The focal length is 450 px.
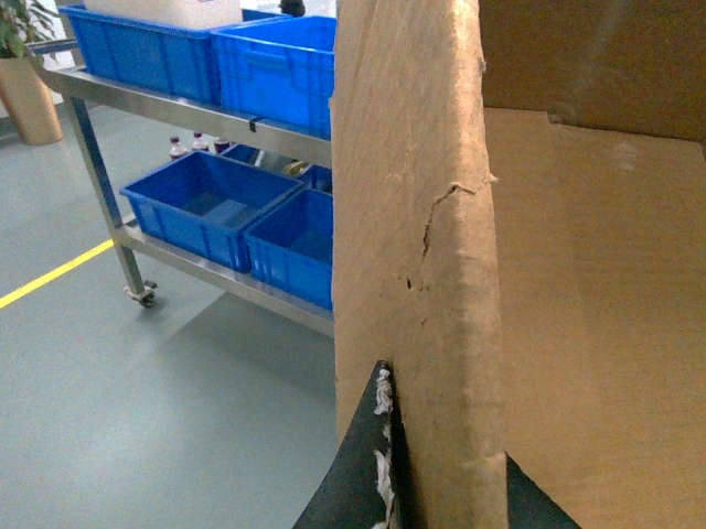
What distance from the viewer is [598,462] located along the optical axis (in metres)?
0.241

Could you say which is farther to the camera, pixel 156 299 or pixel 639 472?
pixel 156 299

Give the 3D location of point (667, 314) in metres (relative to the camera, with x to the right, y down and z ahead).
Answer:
(0.196, 0.026, 0.285)

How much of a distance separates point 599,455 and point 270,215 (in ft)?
3.886

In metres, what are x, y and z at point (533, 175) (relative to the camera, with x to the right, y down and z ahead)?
(0.114, -0.066, 0.299)

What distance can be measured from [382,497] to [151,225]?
1545mm

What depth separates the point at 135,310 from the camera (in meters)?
1.675

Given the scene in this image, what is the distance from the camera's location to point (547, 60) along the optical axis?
0.261 metres

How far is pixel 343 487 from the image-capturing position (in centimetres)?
6.1

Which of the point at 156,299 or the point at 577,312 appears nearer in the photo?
the point at 577,312

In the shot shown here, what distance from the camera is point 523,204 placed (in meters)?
0.291

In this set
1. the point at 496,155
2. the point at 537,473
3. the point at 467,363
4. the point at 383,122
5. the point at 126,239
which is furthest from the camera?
the point at 126,239

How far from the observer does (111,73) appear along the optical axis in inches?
44.64

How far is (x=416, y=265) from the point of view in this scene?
0.077 m

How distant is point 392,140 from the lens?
0.320ft

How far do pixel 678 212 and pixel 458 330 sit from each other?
13.49 inches

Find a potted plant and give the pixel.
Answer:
(28, 87)

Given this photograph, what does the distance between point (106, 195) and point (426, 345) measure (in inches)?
62.19
